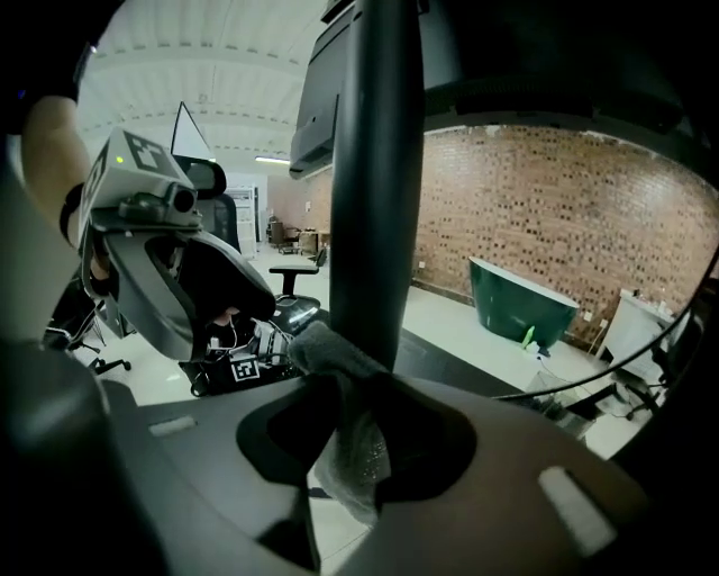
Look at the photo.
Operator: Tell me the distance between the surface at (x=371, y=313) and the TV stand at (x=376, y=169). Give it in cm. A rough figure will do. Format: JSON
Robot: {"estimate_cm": 8}
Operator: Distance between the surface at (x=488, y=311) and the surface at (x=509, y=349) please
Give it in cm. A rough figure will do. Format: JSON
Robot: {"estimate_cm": 45}
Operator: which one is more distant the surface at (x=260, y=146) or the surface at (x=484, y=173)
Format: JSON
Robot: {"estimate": "surface at (x=260, y=146)"}
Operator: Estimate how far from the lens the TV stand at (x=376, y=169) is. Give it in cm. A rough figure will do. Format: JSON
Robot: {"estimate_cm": 8}
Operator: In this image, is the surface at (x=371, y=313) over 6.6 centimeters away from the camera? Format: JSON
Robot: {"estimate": true}
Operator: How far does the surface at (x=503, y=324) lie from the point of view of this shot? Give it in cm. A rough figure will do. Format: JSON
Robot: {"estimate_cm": 139}
